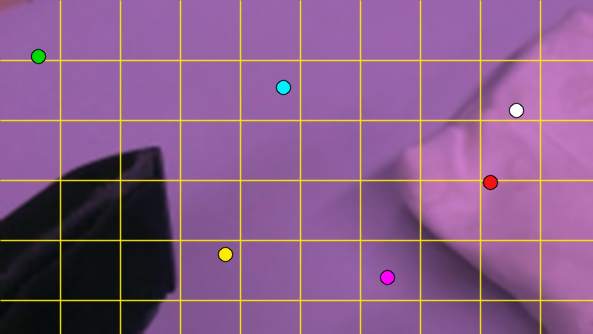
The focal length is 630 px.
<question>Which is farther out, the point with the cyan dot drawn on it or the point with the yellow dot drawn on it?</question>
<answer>point with the cyan dot drawn on it</answer>
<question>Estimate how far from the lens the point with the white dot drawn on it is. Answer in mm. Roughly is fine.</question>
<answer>224</answer>
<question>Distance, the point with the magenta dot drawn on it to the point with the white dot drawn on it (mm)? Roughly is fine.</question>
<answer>80</answer>
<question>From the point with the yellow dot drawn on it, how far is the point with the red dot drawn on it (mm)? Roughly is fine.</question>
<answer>89</answer>
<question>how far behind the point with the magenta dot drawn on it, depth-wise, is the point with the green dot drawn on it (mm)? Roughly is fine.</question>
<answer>54</answer>
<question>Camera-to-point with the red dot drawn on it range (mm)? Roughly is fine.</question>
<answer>200</answer>
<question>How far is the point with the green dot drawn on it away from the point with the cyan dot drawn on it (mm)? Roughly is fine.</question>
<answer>93</answer>
